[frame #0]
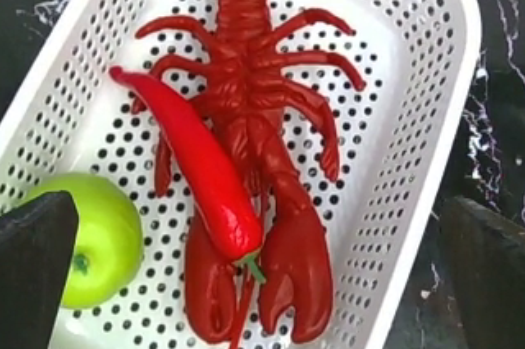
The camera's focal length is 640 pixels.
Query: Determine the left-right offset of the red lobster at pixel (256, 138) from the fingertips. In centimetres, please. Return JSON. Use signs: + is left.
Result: {"left_cm": 0.6}
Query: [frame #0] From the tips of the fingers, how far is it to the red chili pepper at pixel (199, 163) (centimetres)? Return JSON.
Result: {"value_cm": 24.2}
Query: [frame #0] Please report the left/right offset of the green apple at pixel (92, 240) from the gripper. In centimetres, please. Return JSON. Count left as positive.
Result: {"left_cm": 9.5}
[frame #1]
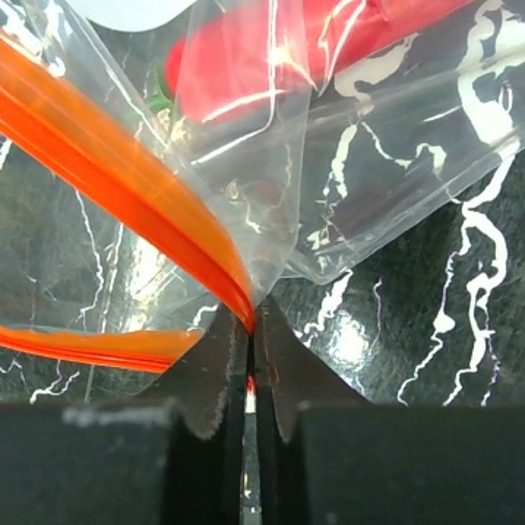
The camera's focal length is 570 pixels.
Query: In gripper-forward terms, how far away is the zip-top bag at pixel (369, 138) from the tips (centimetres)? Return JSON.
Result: {"value_cm": 7.1}
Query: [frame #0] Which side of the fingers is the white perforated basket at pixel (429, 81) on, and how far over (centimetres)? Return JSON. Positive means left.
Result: {"left_cm": -11.1}
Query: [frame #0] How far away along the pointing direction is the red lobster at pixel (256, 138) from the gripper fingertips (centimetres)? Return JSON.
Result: {"value_cm": 18.0}
